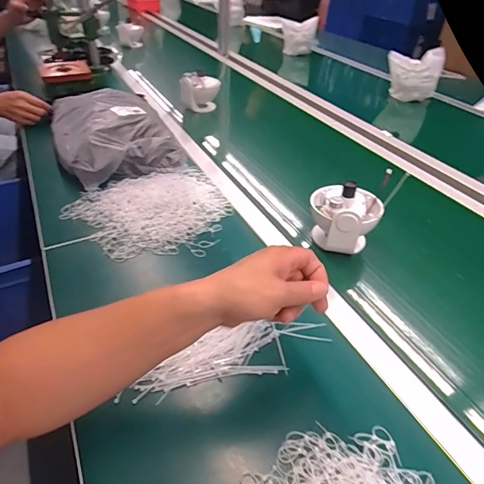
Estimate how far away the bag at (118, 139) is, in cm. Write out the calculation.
Opposite edges: (58, 161), (170, 132)
True size ≈ 27.7 cm
Size in the image = √((170 − 58)² + (161 − 132)²) = 116 px
Focal length ≈ 380 px
Distance from the camera = focal length × true size ÷ size in the image = 380 × 27.7 ÷ 116 = 90.7 cm
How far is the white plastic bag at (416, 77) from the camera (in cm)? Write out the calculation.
Opposite edges: (387, 60), (445, 60)
True size ≈ 19.6 cm
Size in the image = 445 − 387 = 58 px
Distance from the camera = focal length × true size ÷ size in the image = 380 × 19.6 ÷ 58 = 128.4 cm
